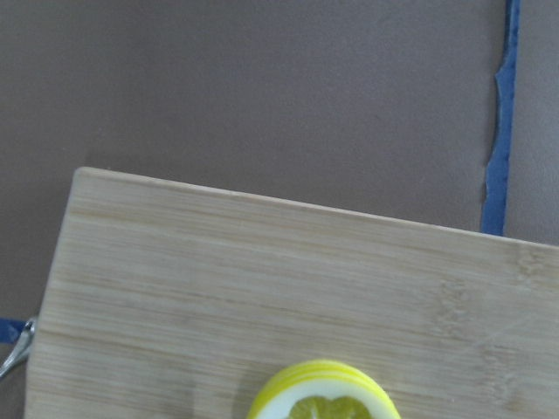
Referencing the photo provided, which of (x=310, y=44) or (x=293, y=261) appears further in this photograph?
(x=310, y=44)

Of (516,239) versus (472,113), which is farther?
(472,113)

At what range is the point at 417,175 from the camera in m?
0.179

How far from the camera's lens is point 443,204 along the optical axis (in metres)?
0.177

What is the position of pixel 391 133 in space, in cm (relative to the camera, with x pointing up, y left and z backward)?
(3.4, -5.0, -18.2)

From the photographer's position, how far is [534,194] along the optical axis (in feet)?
0.584

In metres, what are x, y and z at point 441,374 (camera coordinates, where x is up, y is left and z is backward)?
(-0.064, -0.061, -0.154)

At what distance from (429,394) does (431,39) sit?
0.154m

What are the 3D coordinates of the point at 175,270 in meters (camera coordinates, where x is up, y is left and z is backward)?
(-0.024, 0.041, -0.157)

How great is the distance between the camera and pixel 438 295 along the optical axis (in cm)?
15.8

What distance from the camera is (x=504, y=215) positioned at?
0.177m

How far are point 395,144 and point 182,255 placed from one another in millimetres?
104

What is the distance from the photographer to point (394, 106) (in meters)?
0.184

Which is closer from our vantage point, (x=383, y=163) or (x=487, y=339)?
(x=487, y=339)

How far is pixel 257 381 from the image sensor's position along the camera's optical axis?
0.153 metres

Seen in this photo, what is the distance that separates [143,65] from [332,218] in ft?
0.368

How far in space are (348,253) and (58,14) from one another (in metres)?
0.174

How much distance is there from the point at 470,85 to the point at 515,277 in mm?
88

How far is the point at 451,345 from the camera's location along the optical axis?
15.5cm

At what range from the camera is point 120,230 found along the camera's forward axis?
159 millimetres
